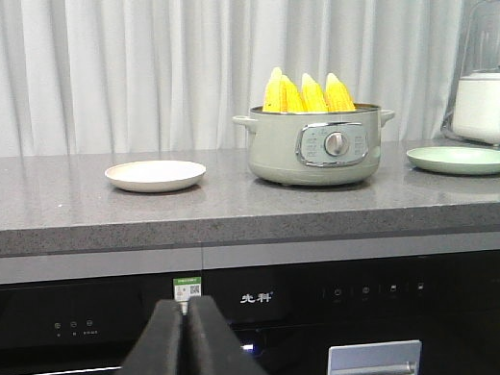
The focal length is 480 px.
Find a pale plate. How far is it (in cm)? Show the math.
Location: (153, 180)
Edge pixels: (106, 176), (201, 176)
Apparent size = 201 - 106 = 95 px
Actual size: about 18.5 cm
Depth = focal length * actual size / apparent size = 480 * 18.5 / 95 = 93.5 cm
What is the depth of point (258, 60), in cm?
130.6
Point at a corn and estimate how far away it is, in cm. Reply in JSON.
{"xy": [339, 101], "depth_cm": 95.8}
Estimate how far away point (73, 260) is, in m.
0.73
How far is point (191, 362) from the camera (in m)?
0.10
